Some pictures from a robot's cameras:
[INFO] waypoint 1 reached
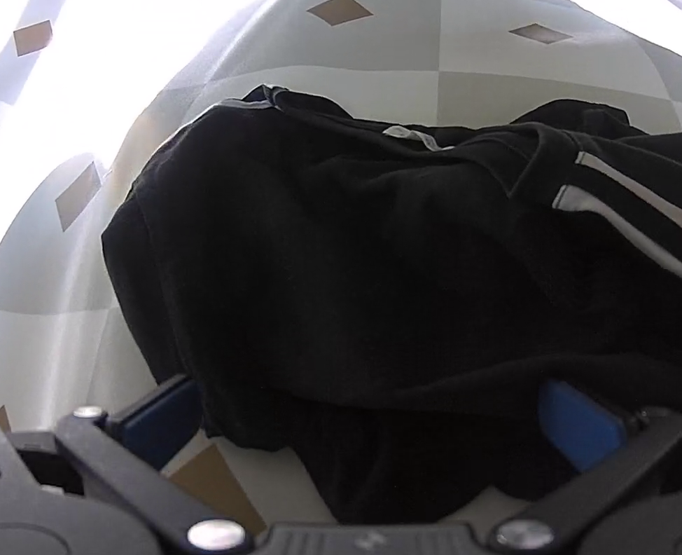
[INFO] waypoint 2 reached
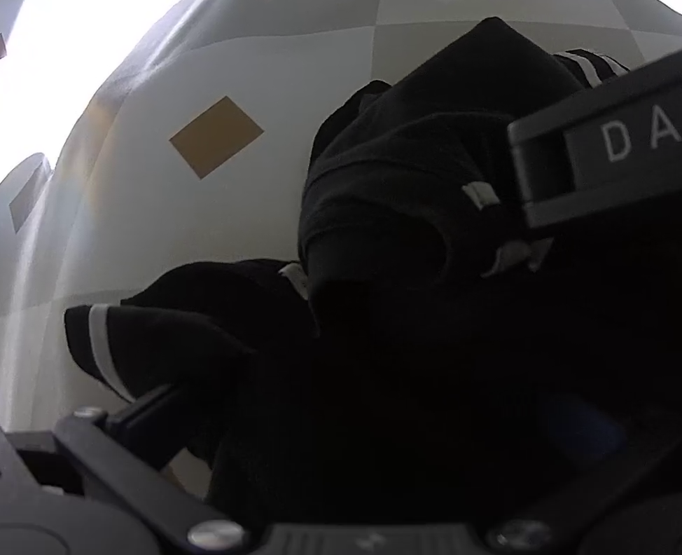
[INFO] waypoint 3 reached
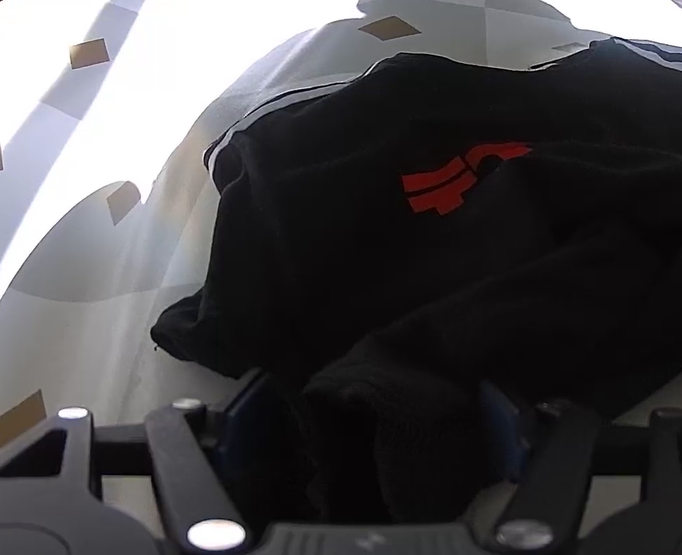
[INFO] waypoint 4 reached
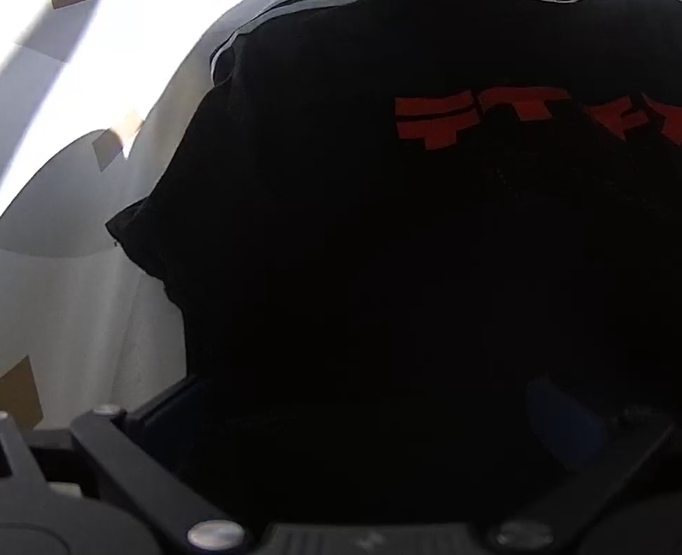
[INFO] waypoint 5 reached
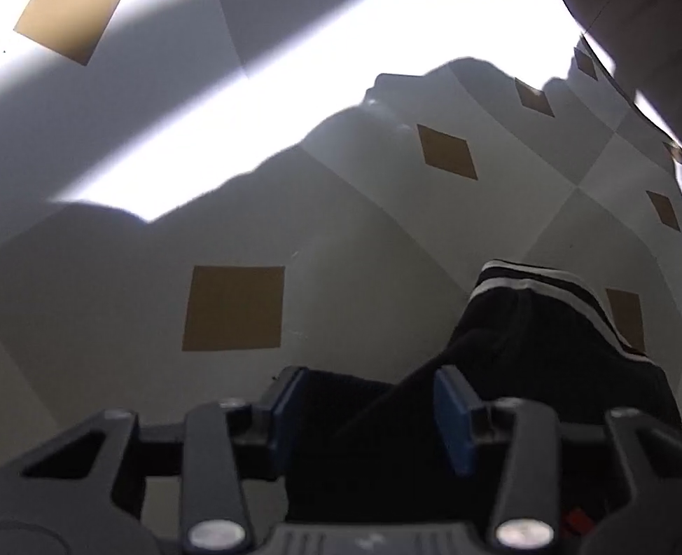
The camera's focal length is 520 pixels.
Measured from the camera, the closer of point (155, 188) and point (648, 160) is point (155, 188).
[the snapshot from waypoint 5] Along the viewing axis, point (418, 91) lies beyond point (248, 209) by 8.4 centimeters.
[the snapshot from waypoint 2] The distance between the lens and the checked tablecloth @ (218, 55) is 31.8 centimeters.
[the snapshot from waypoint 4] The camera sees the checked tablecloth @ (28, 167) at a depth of 32.6 centimeters.
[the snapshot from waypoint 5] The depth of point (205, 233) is 22.5 centimeters.
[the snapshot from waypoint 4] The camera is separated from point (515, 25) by 24.8 centimeters.
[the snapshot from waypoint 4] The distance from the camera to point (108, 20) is 41.2 centimeters.
